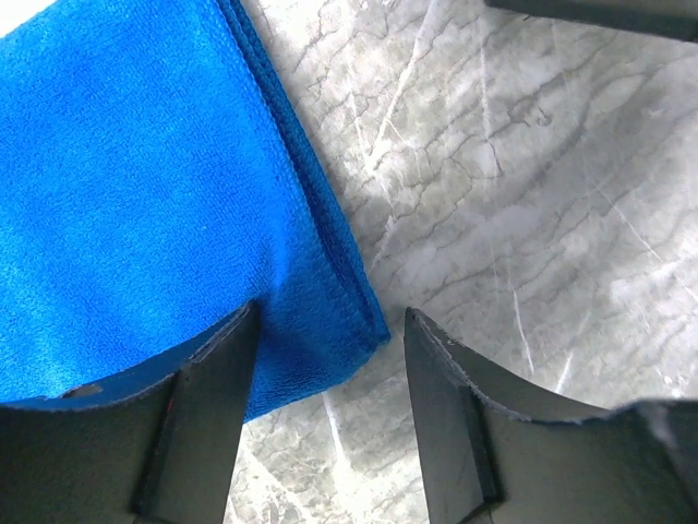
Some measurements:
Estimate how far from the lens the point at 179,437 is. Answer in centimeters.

Roughly 8.4 cm.

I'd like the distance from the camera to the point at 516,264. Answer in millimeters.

145 mm, roughly.

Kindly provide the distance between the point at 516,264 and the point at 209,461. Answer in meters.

Around 0.111 m.

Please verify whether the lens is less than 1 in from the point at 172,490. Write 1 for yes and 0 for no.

0

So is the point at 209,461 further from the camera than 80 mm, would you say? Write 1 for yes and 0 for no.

1

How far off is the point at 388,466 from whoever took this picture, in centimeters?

I'd estimate 16.9 cm.

